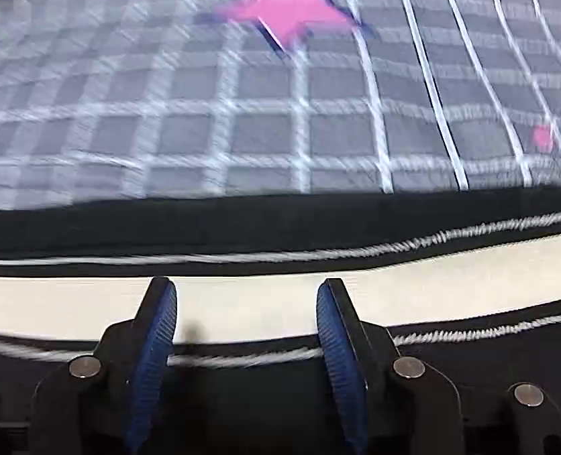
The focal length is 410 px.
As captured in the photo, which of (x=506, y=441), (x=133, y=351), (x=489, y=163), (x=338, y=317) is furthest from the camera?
(x=489, y=163)

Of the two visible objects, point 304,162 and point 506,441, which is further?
point 304,162

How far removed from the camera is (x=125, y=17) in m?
0.279

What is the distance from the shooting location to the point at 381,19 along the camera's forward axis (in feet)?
0.875

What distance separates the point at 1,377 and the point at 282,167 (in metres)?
0.164

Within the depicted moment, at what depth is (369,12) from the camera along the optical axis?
10.62 inches

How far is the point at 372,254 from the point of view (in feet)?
0.527

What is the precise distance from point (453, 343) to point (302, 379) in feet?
0.189

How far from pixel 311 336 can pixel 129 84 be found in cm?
19.0

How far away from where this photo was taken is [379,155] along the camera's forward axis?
0.208m

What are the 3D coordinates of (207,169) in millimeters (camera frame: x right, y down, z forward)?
(-37, -29, 205)

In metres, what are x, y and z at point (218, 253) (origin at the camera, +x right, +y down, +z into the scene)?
(-0.024, 0.010, 0.162)

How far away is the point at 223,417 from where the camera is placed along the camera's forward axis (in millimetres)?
136

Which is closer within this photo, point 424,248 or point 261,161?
point 424,248

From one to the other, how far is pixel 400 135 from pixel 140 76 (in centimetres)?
16.4

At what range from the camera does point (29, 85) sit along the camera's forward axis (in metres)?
0.242

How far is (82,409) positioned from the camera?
6.8 cm

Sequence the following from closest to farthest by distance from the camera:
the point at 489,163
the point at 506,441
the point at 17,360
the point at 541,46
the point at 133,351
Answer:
the point at 506,441, the point at 133,351, the point at 17,360, the point at 489,163, the point at 541,46

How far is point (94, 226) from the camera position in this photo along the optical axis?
6.52 inches

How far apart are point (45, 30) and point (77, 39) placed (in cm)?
4.9

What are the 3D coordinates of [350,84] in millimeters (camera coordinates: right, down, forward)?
(43, -85, 234)

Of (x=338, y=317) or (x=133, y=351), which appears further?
(x=338, y=317)

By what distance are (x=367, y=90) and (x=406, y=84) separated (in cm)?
2.7
